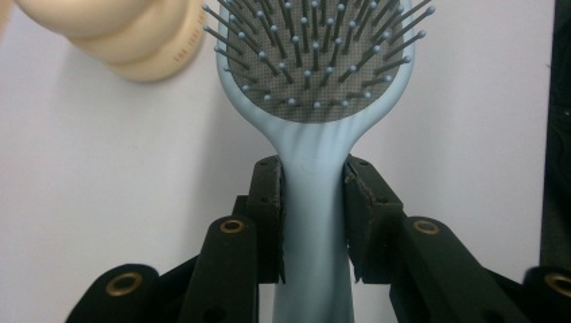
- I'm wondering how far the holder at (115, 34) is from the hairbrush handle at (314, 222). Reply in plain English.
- The holder at (115, 34) lies at a distance from the hairbrush handle at (314, 222) of about 0.194 m.
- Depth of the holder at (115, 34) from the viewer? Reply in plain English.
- The holder at (115, 34) lies at roughly 0.196 m from the camera.
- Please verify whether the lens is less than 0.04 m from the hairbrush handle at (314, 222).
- No
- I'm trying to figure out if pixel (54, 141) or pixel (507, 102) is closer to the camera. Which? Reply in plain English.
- Between pixel (54, 141) and pixel (507, 102), the one that comes first in depth is pixel (507, 102).
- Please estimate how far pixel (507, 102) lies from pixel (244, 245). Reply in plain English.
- The direct distance between pixel (507, 102) and pixel (244, 245) works out to 0.232 m.
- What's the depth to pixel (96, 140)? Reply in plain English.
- From where the picture was taken, pixel (96, 140) is about 0.262 m away.
